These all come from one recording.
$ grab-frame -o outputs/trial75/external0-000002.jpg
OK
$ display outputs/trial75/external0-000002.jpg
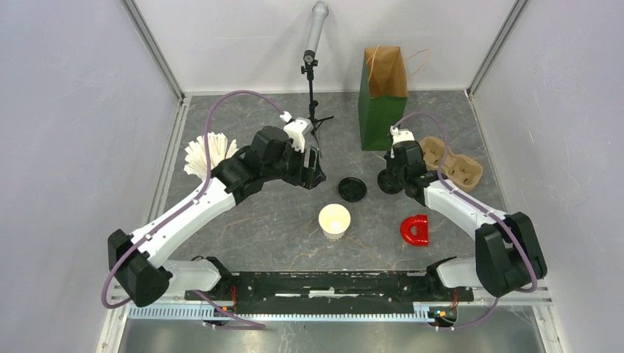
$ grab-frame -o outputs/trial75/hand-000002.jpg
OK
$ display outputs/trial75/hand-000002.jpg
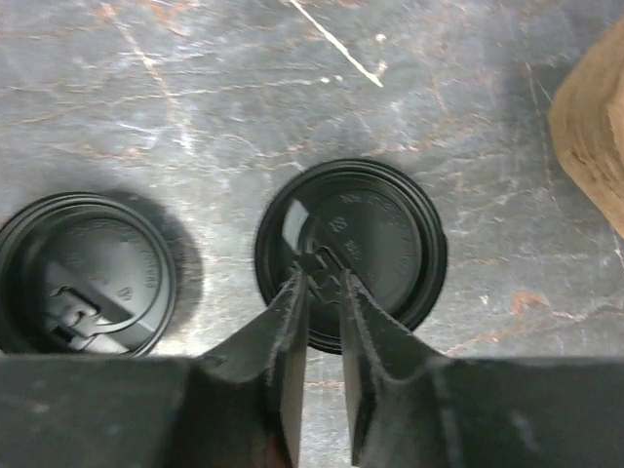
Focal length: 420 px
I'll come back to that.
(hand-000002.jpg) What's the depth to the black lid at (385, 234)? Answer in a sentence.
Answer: Relative to the camera, the black lid at (385, 234) sits at a depth of 0.207 metres.
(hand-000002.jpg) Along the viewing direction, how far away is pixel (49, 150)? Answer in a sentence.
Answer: Pixel (49, 150) lies at roughly 0.221 metres from the camera.
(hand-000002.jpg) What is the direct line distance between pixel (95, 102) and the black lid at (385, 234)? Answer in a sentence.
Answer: distance from pixel (95, 102) to the black lid at (385, 234) is roughly 0.162 metres
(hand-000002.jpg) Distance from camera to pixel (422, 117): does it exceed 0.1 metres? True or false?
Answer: True
